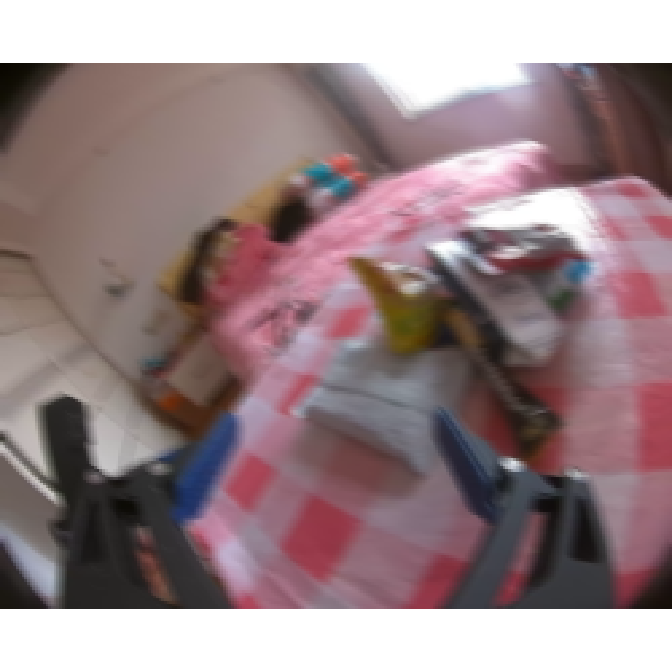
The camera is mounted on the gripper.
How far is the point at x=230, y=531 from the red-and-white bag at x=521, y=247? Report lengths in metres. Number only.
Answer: 0.351
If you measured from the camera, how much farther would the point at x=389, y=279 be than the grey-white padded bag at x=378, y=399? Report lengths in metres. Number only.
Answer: 0.033
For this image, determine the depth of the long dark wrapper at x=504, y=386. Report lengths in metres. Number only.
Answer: 0.128
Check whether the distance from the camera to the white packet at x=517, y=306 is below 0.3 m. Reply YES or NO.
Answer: YES
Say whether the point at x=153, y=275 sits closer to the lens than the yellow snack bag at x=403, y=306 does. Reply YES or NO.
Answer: NO
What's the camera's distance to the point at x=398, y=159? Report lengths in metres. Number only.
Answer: 2.342
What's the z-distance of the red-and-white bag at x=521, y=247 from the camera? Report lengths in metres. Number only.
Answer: 0.146
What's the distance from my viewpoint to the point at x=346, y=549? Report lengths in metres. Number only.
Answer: 0.129
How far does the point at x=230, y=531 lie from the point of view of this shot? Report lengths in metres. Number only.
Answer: 0.184
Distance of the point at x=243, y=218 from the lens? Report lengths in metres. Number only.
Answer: 1.999
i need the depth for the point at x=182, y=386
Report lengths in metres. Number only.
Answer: 1.679
